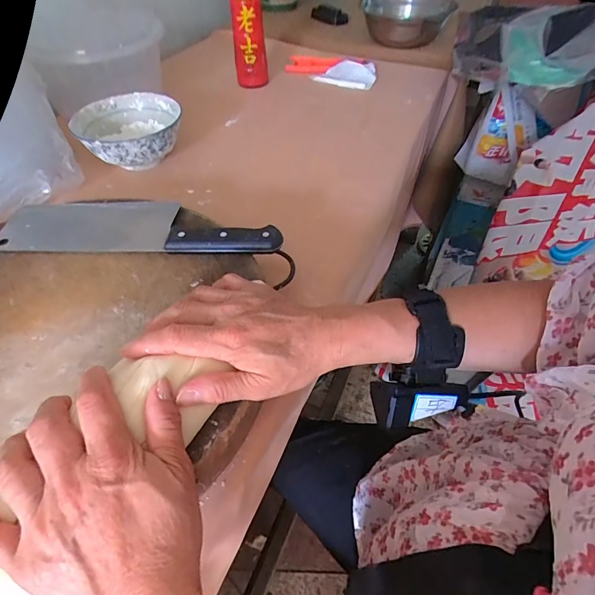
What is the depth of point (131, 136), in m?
0.508
